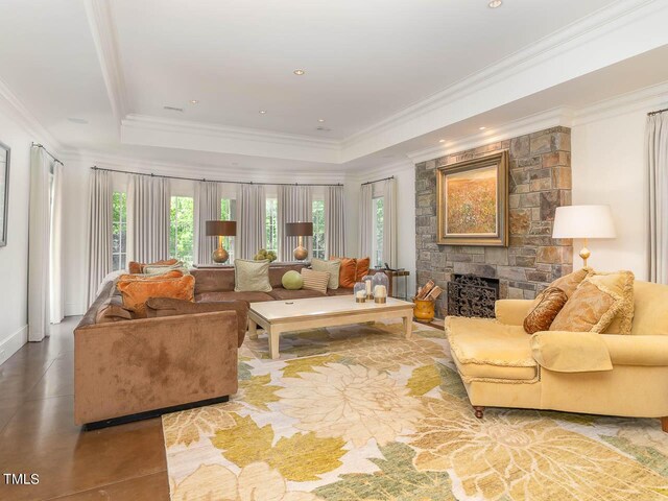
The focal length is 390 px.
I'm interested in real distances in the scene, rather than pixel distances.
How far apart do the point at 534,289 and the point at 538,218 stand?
31.3 inches

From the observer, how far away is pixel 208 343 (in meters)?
2.70

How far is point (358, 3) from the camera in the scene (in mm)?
2945

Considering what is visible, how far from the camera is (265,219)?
7.84m

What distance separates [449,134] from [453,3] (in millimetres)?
2270

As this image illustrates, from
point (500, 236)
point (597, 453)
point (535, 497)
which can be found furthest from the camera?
point (500, 236)

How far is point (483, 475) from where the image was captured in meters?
1.94

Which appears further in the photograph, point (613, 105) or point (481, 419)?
point (613, 105)

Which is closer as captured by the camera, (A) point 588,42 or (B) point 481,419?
(B) point 481,419

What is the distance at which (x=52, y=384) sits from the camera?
10.5ft

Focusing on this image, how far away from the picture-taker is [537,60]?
3.66 metres

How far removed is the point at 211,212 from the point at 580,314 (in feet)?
20.5

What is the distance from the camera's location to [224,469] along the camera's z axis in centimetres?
200

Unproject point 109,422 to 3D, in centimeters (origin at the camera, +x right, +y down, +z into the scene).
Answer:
(-141, 108, 247)

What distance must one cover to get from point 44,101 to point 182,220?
11.1 feet

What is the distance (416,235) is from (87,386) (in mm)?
5020

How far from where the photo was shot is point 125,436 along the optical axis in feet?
7.66

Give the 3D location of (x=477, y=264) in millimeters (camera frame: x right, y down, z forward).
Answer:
(1892, 186, 5180)

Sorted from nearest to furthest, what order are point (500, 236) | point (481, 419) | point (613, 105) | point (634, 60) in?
1. point (481, 419)
2. point (634, 60)
3. point (613, 105)
4. point (500, 236)

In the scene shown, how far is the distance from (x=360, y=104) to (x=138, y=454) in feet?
14.6

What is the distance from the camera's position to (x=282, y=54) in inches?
146

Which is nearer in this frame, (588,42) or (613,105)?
(588,42)

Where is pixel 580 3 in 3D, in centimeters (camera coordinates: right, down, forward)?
(185, -185, 294)
